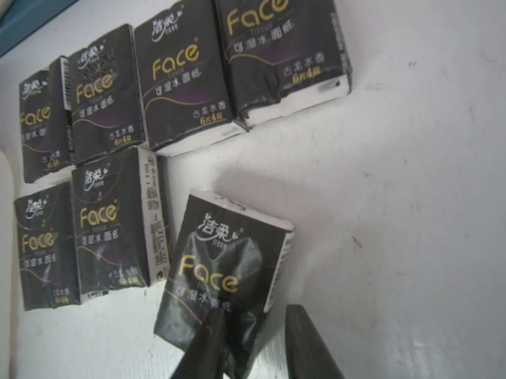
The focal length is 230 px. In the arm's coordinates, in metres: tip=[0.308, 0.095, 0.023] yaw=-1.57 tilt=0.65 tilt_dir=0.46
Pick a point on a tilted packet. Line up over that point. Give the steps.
Tilted packet: at (227, 254)
Spot straight below the gripper: (240, 313)
Error right in the image ≈ -0.001 m
Error up in the image ≈ 0.025 m
Image right, in the arm's axes = (cos(yaw), sin(yaw)) = (cos(-1.57), sin(-1.57)) = (0.001, -1.000)
Image up, in the arm's axes = (-sin(yaw), cos(yaw)) = (1.000, 0.001)
Move = error right * image right + error up * image up = -0.001 * (0.001, -1.000) + 0.025 * (1.000, 0.001) = (0.025, 0.001) m
Target = tip + move = (0.308, 0.095) + (0.025, 0.001) = (0.333, 0.096) m
Length of the move = sqrt(0.025^2 + 0.001^2) = 0.025 m
Already lined up (within 0.02 m)? 0.025 >= 0.02, so no
